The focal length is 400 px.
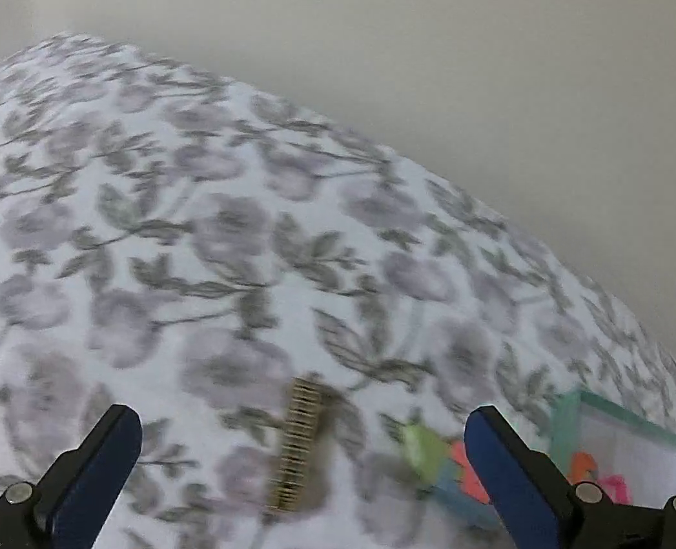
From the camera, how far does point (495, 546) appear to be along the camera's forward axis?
21.8 centimetres

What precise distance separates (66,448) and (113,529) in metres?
0.058

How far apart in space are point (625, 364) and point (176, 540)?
0.449m

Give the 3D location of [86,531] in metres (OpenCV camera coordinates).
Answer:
(-0.052, 0.054, 0.058)

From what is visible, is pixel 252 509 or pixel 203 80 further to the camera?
pixel 203 80

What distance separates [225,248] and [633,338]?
17.93 inches

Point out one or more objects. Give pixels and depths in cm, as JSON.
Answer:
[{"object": "bar", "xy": [299, 451], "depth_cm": 20.9}, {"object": "box", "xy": [625, 435], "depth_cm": 29.3}]

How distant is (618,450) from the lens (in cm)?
28.2

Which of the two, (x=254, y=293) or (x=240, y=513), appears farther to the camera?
(x=254, y=293)

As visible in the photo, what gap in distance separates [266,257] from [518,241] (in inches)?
10.42

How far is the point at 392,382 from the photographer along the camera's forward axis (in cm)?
26.9

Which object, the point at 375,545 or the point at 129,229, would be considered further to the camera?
the point at 129,229

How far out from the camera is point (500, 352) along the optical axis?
30.6cm

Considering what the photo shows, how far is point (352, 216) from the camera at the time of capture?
0.345m

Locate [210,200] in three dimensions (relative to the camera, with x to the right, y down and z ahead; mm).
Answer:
(-105, -62, 316)

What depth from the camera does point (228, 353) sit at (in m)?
0.250

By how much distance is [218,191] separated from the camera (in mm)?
323

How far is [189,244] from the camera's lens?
28.8cm
